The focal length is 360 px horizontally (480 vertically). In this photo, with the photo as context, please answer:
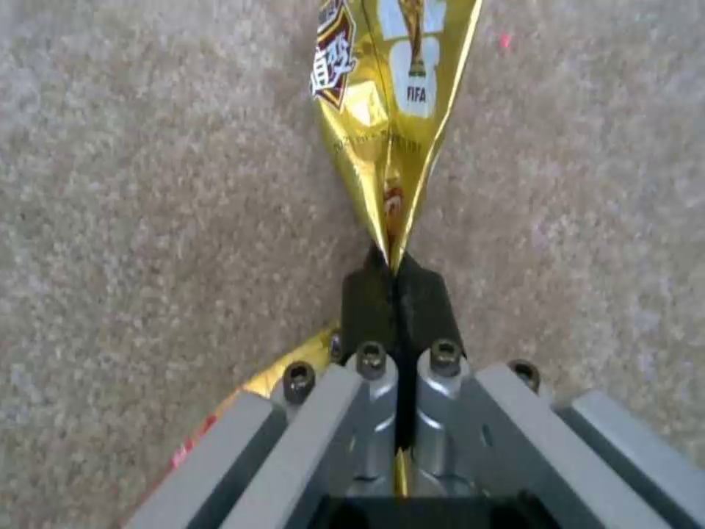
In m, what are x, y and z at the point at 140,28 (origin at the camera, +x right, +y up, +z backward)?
(-0.084, 0.070, -0.141)

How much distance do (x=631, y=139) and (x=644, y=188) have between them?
0.058ft

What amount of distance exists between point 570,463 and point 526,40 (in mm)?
151

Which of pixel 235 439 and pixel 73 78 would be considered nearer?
pixel 235 439

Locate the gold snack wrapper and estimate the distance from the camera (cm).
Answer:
[396, 111], 12.6 cm

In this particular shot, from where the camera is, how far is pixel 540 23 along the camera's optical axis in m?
0.164

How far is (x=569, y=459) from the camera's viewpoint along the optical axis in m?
0.061

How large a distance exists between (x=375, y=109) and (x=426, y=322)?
6.1cm

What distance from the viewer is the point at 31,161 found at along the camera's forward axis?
12.7cm

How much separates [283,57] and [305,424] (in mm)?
118

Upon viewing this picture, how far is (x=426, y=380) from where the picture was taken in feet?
0.304

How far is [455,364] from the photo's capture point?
0.093 metres

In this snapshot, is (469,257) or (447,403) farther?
(469,257)

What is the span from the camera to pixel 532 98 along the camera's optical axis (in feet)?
0.519

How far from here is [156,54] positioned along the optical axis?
0.459 feet

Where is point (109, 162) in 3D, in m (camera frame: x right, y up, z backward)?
(-0.090, 0.029, -0.132)

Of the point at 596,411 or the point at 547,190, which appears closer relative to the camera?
the point at 596,411

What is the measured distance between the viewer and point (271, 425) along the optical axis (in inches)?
3.02
